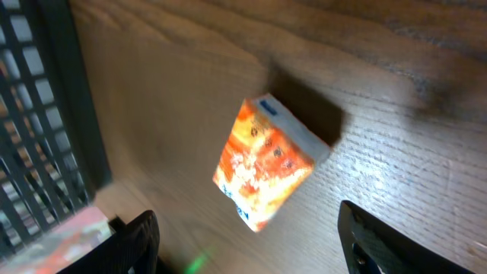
- In 3D, how far are the fingertips from the orange box seen at x=272, y=153? Roughly is fine.
- approx. 4 cm
